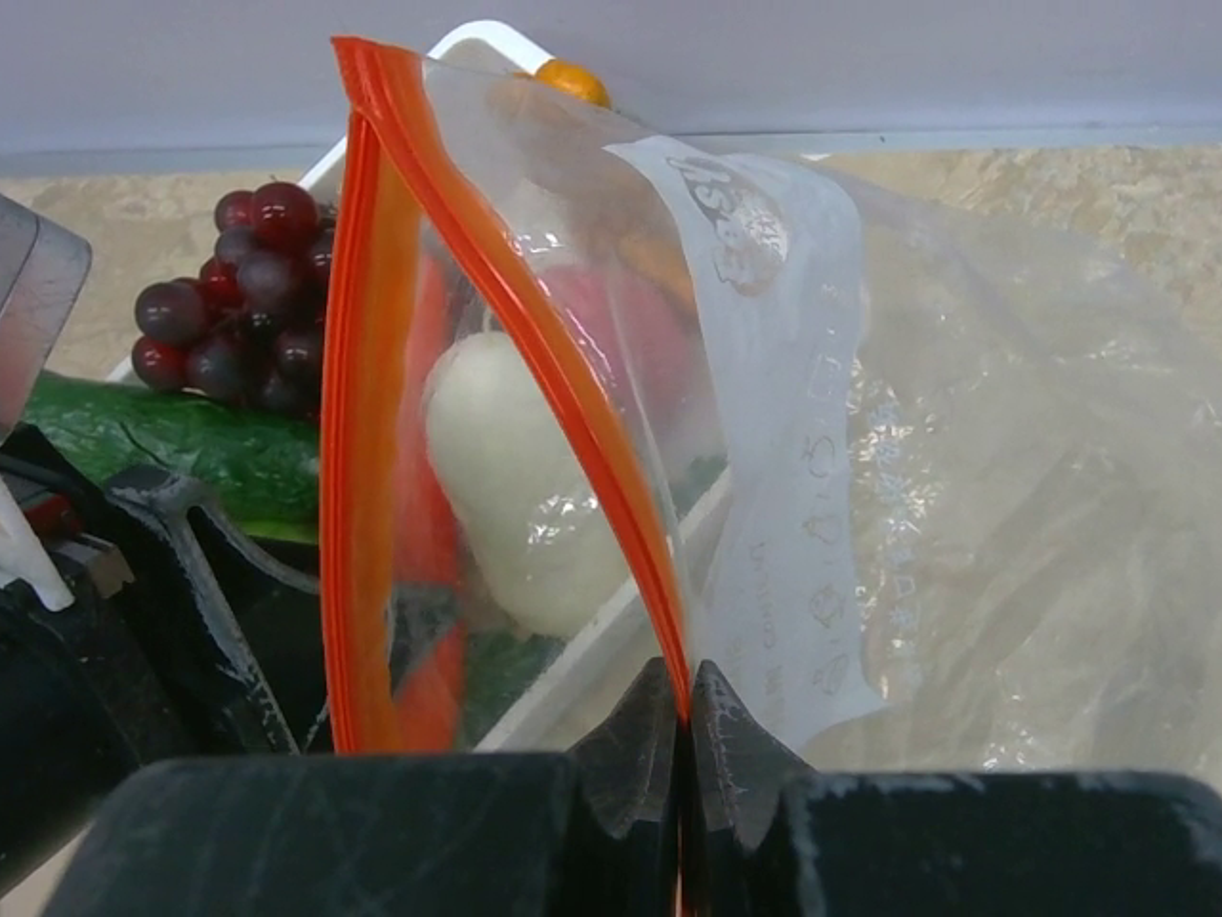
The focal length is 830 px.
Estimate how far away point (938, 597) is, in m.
0.311
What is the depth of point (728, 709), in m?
0.110
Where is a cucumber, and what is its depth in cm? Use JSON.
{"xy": [117, 428], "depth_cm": 26.6}
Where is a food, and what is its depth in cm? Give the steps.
Position in the image: (228, 323)
Endpoints: (223, 403), (241, 190)
Size in pixels = √((241 − 223)² + (403 − 190)²) = 214 px
Physical size ≈ 7.3 cm
Depth = focal length × physical size ÷ size in pixels = 830 × 7.3 ÷ 214 = 28.3 cm
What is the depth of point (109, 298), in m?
0.426
